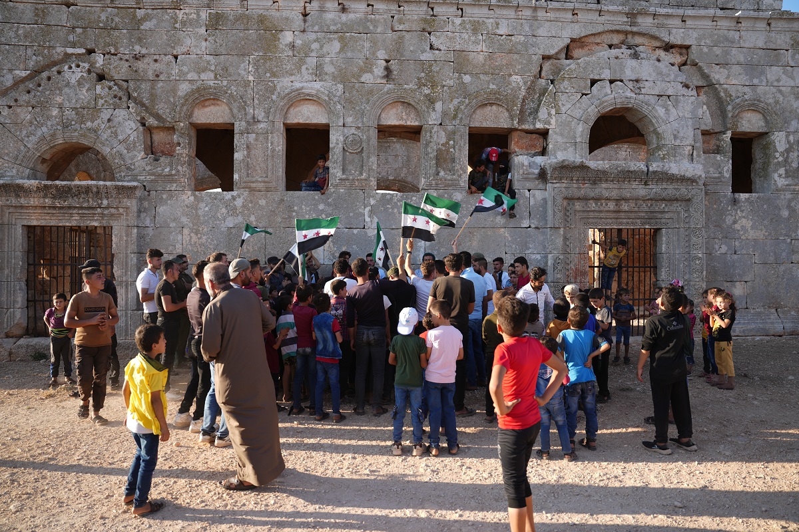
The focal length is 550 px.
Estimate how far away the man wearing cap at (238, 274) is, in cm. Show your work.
Edge pixels: (239, 258), (239, 287)
Actual size ≈ 27.1 cm
Apparent size = 287 - 258 = 29 px
Distance from the camera = focal length × actual size / apparent size = 550 × 27.1 / 29 = 514.0 cm
